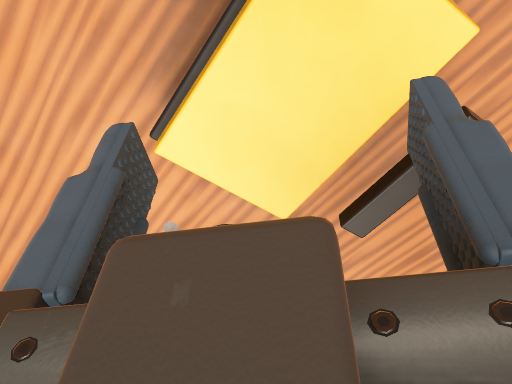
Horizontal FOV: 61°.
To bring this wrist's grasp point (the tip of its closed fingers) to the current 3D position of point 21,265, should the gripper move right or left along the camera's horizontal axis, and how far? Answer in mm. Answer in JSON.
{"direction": "left", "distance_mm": 63}

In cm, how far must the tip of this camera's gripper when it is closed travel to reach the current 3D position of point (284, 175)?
11.6

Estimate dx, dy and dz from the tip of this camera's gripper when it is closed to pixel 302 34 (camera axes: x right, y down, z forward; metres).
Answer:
(0.017, -0.057, 0.057)

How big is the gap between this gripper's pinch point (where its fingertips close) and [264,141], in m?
0.099

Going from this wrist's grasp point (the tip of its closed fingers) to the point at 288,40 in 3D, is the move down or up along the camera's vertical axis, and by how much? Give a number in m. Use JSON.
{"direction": "up", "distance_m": 0.055}

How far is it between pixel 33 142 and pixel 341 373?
334mm

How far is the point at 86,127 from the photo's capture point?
0.311m

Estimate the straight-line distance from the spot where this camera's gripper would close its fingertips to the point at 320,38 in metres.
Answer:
0.084

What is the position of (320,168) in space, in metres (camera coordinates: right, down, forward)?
(0.040, -0.014, 0.267)

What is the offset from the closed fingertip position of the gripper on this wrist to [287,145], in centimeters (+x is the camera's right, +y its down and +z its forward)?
(1.3, -0.7, 10.0)

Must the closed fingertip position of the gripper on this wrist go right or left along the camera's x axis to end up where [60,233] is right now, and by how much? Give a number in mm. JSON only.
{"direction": "left", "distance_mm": 56}

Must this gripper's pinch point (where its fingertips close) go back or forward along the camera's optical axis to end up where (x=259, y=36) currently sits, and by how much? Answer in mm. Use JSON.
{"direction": "forward", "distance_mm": 58}

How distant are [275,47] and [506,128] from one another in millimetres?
188

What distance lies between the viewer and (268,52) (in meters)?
0.220

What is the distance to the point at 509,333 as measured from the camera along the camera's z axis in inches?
2.43

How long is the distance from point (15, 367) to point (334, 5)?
192 mm

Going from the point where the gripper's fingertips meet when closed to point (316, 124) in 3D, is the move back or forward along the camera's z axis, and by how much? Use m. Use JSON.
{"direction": "forward", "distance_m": 0.090}

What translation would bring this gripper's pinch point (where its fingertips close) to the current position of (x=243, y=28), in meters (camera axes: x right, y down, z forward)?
(-0.012, -0.059, 0.055)

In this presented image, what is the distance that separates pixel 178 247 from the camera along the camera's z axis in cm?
5.6

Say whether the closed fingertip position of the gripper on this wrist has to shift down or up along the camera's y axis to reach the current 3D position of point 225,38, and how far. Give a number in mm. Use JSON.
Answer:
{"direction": "up", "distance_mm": 57}
